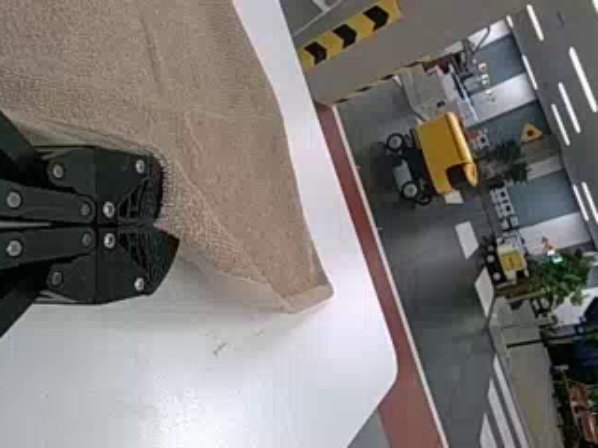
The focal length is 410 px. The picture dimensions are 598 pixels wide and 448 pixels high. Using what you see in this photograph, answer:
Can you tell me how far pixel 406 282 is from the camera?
11.122 ft

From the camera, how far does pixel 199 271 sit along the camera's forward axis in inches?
12.26

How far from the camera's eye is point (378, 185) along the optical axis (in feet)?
11.774

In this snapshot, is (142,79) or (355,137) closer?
(142,79)

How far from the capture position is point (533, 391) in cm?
732.3

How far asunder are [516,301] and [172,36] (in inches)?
366.78

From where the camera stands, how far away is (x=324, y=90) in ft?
9.054

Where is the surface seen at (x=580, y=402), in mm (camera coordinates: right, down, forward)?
(7276, 4620, 10108)

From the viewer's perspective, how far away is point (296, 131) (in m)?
0.534

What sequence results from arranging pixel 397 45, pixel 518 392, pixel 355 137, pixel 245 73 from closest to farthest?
pixel 245 73 < pixel 397 45 < pixel 355 137 < pixel 518 392

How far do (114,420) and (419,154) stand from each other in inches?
164.97

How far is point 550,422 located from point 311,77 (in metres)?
8.799

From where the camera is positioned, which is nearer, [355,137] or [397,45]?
[397,45]

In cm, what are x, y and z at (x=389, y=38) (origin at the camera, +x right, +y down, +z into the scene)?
(52.4, -107.3, 230.5)

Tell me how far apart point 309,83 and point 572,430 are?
10.593 metres

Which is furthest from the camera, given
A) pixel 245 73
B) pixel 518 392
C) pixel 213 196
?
pixel 518 392

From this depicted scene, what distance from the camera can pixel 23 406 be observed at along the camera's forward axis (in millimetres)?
195

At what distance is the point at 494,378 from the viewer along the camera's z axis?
17.041 feet

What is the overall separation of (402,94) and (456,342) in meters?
3.846

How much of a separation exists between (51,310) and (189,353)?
94 mm

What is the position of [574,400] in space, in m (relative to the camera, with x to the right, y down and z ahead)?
(7.232, 4.636, 10.259)

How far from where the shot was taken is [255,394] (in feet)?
1.039

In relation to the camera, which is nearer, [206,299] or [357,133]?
[206,299]
